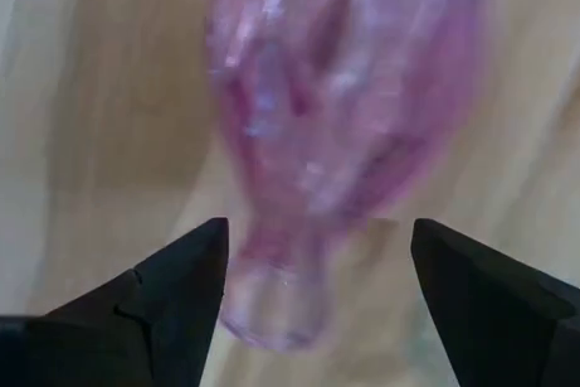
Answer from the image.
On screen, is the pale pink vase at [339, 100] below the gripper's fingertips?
No.
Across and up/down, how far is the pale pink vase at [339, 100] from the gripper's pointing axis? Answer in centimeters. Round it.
Move 1 cm to the right and 3 cm up.
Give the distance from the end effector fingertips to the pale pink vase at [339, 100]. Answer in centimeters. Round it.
Estimated at 4 cm.
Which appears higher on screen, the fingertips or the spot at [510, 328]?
In the picture, the fingertips appear higher than the spot at [510, 328].
